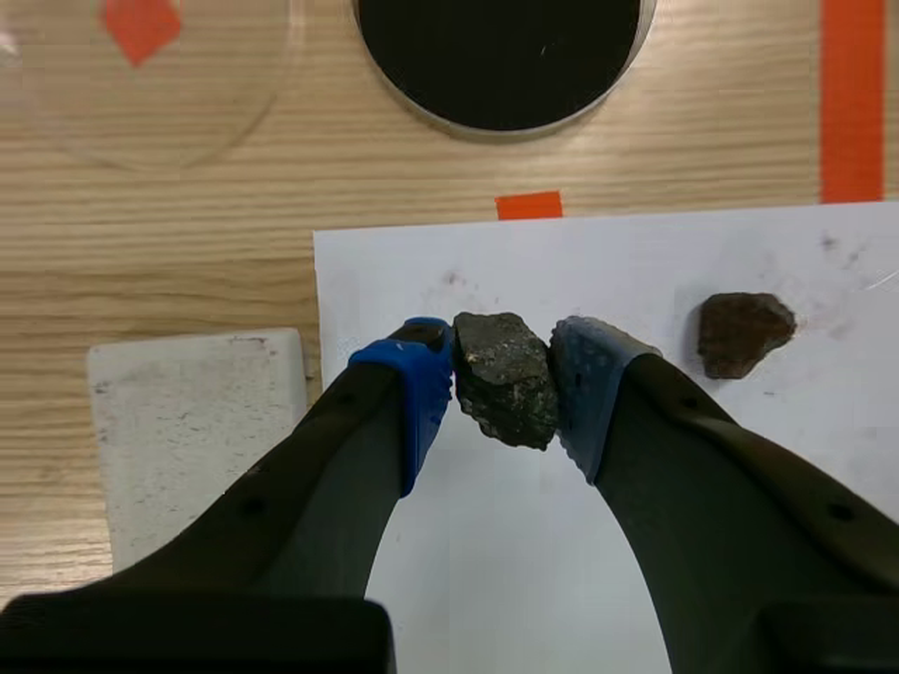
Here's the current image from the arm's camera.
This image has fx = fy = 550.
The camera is 174 millimetres above the tabletop.
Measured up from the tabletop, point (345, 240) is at 0 millimetres.
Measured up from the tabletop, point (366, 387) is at 65 millimetres.
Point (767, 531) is 100 millimetres above the tabletop.
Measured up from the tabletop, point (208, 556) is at 107 millimetres.
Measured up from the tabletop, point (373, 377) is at 61 millimetres.
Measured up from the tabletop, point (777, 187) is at 0 millimetres.
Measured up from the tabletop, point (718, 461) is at 89 millimetres.
